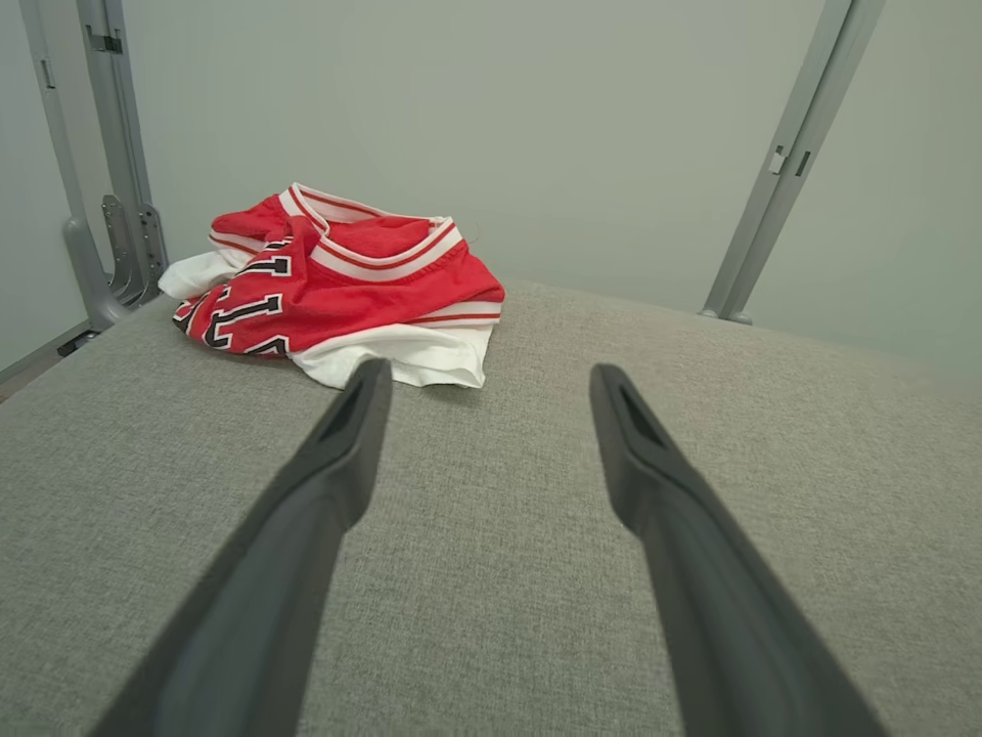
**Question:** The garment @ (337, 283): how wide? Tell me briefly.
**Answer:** Probably around 21.5 cm.

